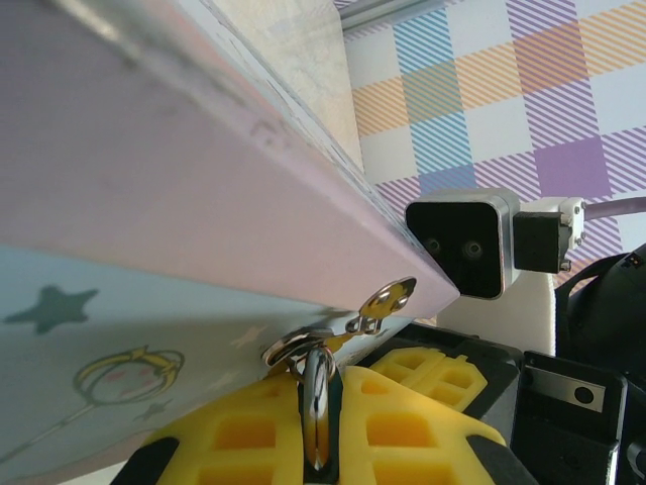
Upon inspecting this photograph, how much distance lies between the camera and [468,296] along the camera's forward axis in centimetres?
16.8

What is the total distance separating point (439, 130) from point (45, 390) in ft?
2.22

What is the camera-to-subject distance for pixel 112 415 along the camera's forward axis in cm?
7.1

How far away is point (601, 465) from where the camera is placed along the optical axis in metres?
0.14

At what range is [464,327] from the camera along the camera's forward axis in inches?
7.20

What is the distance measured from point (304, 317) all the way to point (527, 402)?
0.424 ft

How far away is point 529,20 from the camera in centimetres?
60.2

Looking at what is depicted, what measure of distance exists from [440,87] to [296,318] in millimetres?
668

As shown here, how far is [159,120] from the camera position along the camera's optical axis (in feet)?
0.12

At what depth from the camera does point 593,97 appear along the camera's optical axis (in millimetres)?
572

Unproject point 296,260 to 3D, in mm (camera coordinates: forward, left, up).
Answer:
(64, 3, -3)

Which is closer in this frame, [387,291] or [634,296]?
[387,291]

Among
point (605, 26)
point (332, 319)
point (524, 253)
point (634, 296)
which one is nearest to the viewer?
point (332, 319)

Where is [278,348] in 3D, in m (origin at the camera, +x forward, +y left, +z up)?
(0.084, 0.008, -0.022)

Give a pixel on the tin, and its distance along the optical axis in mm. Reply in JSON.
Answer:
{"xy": [151, 202], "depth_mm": 43}

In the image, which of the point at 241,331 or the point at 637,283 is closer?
the point at 241,331

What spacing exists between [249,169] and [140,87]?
0.01 m

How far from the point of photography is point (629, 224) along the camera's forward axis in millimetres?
554
